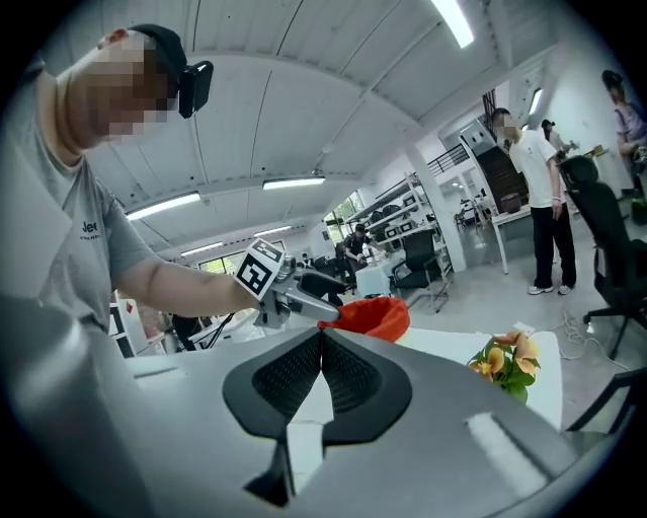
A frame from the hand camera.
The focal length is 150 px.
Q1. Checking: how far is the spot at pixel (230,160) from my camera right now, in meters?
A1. The estimated depth of the spot at pixel (230,160) from the camera is 1.81 m.

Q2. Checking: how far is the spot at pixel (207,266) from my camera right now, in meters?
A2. The estimated depth of the spot at pixel (207,266) from the camera is 4.40 m.

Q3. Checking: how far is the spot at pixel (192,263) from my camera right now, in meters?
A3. The estimated depth of the spot at pixel (192,263) from the camera is 4.24 m.

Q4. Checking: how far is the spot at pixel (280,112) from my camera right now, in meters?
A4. The estimated depth of the spot at pixel (280,112) from the camera is 1.36 m.

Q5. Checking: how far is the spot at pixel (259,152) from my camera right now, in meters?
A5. The estimated depth of the spot at pixel (259,152) from the camera is 1.91 m.

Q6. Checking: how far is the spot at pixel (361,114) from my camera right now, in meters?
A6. The estimated depth of the spot at pixel (361,114) from the camera is 1.70 m.

